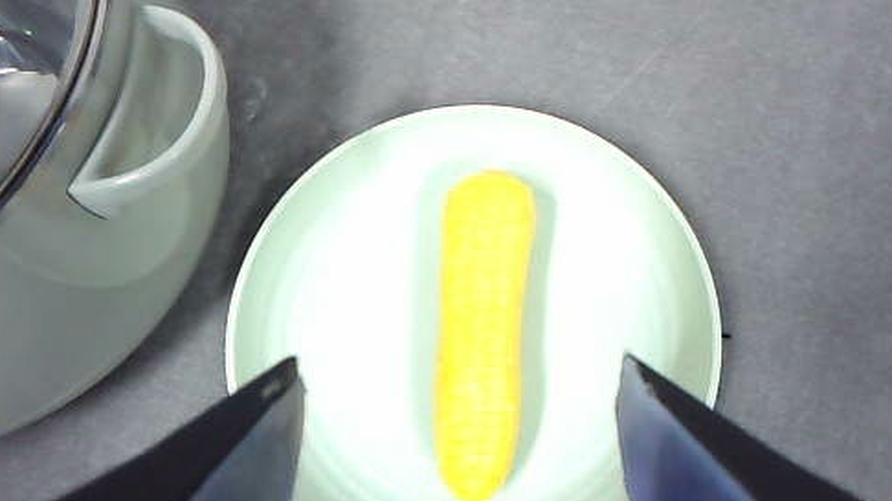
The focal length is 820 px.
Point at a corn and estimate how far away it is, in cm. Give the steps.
Location: (490, 202)
Endpoints: (441, 334), (520, 340)
Size in the image = √((520 - 441)² + (340 - 334)²) = 79 px
True size ≈ 3.1 cm
Depth = focal length × true size / size in the image = 820 × 3.1 / 79 = 32.2 cm
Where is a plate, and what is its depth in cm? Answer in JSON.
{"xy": [340, 274], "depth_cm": 36.7}
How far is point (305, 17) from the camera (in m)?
0.424
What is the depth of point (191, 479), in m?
0.089
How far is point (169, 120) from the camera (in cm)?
29.5
